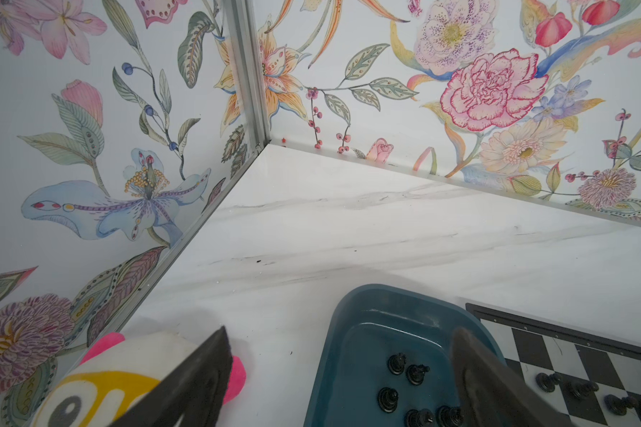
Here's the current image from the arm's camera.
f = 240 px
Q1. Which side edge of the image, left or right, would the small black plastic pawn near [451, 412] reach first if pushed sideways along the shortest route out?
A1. right

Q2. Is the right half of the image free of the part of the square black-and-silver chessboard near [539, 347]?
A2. no

